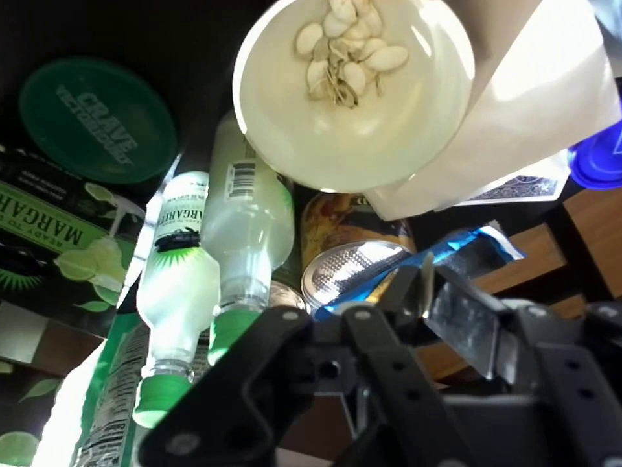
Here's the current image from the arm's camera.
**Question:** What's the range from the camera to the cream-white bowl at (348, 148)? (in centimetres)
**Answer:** Roughly 26.6 centimetres

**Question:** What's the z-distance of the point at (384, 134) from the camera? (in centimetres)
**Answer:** Roughly 26.6 centimetres

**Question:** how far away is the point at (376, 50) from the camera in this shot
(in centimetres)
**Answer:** Roughly 25.5 centimetres

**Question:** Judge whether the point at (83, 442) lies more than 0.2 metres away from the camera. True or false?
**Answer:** True

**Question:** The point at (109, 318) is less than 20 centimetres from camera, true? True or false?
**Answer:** False

